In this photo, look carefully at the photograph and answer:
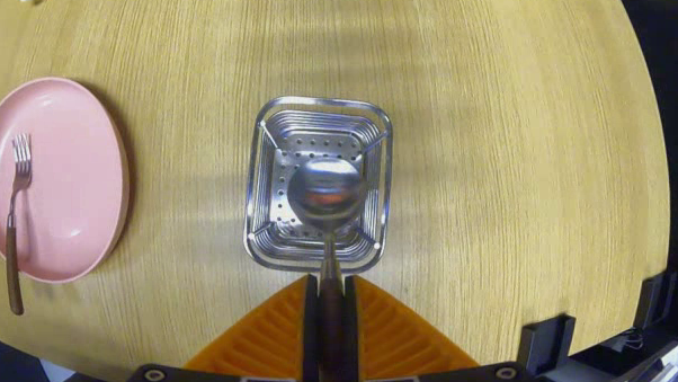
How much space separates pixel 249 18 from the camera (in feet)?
0.958

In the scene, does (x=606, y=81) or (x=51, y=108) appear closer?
(x=51, y=108)

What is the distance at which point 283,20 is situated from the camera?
0.294 metres

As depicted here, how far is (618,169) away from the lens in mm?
311

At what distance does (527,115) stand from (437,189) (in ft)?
0.397

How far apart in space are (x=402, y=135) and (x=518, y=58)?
0.151 m

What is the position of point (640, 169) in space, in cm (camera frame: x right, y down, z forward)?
(33.8, -0.9, 31.3)

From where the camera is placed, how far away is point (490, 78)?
0.304 metres

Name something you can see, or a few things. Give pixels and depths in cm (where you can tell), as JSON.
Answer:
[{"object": "round wooden table", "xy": [505, 107], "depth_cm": 30.5}, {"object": "metal cutlery holder", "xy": [280, 163], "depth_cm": 27.2}, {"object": "fork", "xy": [12, 266]}, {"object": "spoon", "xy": [326, 197]}, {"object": "pink plate", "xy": [70, 176], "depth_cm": 27.5}]

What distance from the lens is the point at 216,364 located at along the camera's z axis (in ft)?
0.284

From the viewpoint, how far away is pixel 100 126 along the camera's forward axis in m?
0.273

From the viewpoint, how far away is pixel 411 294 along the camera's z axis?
0.299m

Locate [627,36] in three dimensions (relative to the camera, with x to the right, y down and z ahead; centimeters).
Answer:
(35.6, -19.2, 30.6)

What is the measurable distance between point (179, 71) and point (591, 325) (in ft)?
1.679

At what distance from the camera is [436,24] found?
301 mm

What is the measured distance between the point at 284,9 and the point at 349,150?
16.3 centimetres
